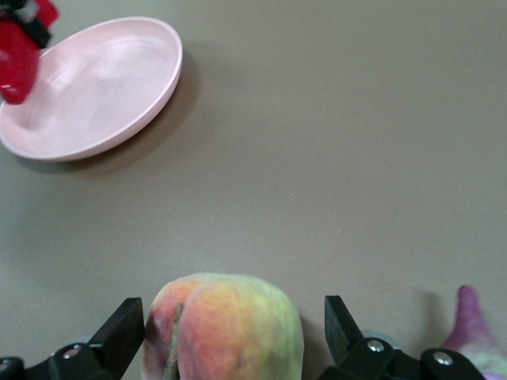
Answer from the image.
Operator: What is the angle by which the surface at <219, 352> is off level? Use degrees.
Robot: 9 degrees.
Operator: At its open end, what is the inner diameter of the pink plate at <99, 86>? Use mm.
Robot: 180 millimeters.
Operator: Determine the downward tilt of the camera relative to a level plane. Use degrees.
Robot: 57 degrees.
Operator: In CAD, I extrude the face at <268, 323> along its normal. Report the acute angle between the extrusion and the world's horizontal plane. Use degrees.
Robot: 51 degrees.
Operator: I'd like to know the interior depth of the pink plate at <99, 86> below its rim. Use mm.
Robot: 26 millimeters.
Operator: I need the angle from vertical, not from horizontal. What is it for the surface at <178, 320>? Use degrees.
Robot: 65 degrees.
